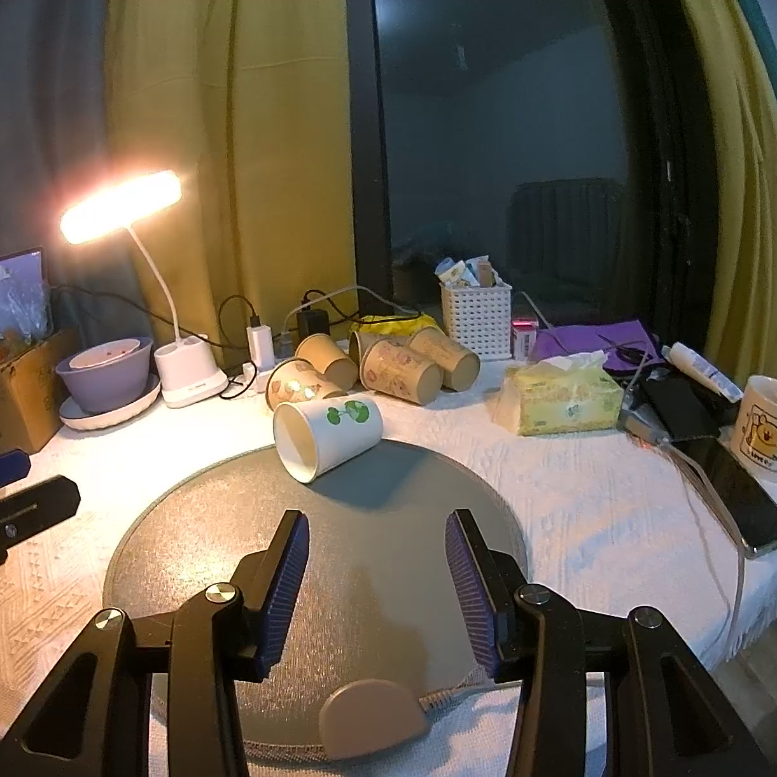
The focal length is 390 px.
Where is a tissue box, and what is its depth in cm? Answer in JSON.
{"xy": [560, 394], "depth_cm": 36.3}
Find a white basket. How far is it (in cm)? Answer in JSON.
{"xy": [478, 314], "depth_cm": 55.4}
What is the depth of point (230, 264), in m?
0.54
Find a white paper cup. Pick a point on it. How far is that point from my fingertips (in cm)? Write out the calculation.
Where the fingertips would meet: pixel (378, 526), depth ≈ 12.9 cm
White paper cup: pixel (319, 434), depth ≈ 31.4 cm
Ahead = object depth − fingertip depth = 31.4 − 12.9 = 18.5 cm
Right of the fingertips ≈ -4.6 cm
Down from the fingertips ≈ -2.3 cm
Distance = √(ahead² + right² + down²) = √(18.5² + (-4.6)² + (-2.3)²) = 19.2 cm
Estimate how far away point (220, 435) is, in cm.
43.7
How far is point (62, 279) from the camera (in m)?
0.48
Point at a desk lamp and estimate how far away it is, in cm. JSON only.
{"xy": [185, 363], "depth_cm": 53.8}
